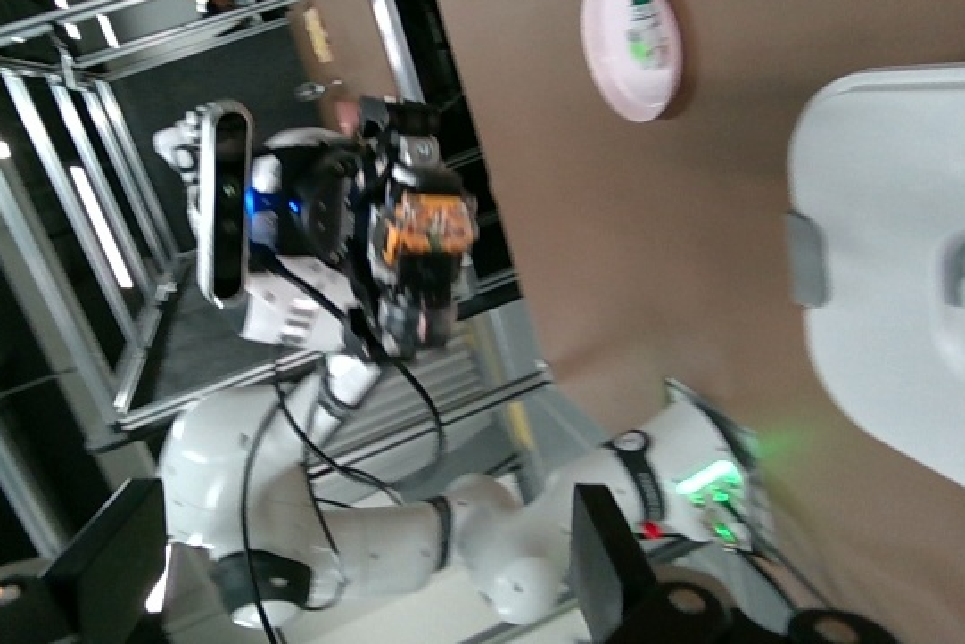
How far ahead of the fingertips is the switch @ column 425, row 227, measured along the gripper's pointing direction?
195mm

